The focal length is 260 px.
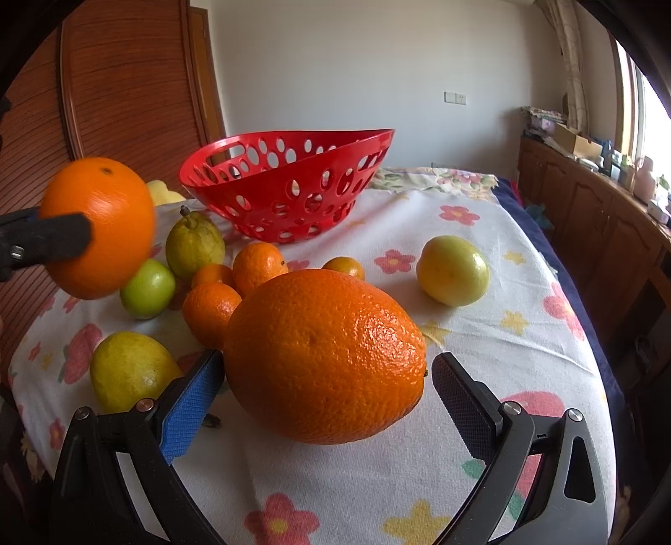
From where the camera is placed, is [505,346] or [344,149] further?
[344,149]

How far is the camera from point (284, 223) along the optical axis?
223 millimetres

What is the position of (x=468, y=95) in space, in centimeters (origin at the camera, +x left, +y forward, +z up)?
(-102.9, 134.5, 134.2)

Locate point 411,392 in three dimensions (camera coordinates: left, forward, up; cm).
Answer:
(-2.9, 8.2, -4.1)

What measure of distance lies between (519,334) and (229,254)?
27.4cm

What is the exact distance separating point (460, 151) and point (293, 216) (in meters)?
2.023

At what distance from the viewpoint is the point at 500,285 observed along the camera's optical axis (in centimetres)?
18.5

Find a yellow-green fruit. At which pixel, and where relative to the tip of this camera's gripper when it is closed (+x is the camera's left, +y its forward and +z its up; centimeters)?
(129,369), offset (9.9, -3.6, -0.9)

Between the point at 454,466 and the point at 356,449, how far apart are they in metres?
0.053

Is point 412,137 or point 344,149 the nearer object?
point 344,149

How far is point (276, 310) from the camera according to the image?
84 mm

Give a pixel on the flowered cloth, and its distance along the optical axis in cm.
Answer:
(482, 336), 15.1 cm

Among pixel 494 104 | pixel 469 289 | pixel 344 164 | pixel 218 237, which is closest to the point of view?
pixel 469 289

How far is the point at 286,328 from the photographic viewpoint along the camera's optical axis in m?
0.079

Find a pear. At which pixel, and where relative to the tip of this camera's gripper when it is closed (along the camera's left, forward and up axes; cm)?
(194, 245), offset (11.0, 5.9, 6.2)

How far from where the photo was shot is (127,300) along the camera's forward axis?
0.549 feet

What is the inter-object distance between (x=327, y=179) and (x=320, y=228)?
0.216ft

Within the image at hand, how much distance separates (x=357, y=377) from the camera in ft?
0.245

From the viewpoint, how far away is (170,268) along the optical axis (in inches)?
7.77

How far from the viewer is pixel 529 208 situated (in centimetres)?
121.8

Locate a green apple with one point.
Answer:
(147, 286)
